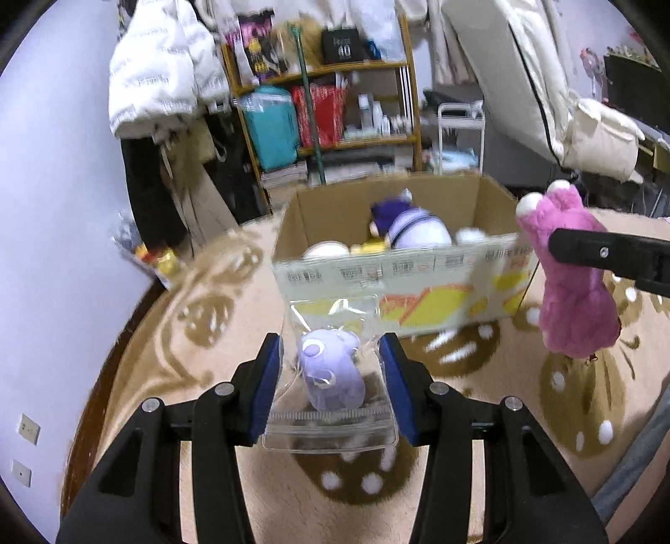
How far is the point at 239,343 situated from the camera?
281 mm

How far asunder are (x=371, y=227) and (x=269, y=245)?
0.218m

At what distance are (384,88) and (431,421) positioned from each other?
131.5cm

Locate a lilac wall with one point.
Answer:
(50,209)

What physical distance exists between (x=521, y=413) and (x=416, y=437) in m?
0.036

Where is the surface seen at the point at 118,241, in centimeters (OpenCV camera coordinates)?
(-83.4, -12.5, 75.4)

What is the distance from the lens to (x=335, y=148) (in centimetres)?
94.4

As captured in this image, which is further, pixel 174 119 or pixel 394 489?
pixel 174 119

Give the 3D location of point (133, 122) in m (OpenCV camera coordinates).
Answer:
(-0.535, -0.407, 0.453)

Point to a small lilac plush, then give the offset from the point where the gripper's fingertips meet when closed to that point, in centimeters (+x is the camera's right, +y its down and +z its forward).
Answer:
[331,373], offset (0.0, 1.1, -1.9)

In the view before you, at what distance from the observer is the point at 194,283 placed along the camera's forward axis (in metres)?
0.411

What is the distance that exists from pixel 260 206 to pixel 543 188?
5.678ft

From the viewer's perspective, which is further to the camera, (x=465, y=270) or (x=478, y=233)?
(x=478, y=233)

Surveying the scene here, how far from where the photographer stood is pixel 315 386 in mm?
110

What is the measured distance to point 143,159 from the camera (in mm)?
681

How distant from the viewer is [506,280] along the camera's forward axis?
20.1cm

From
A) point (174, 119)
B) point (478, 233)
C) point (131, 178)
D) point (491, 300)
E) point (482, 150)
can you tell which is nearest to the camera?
point (491, 300)

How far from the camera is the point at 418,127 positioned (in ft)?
2.870

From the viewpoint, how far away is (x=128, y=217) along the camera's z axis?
809 mm

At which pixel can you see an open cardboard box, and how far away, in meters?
[402,272], 0.190 meters
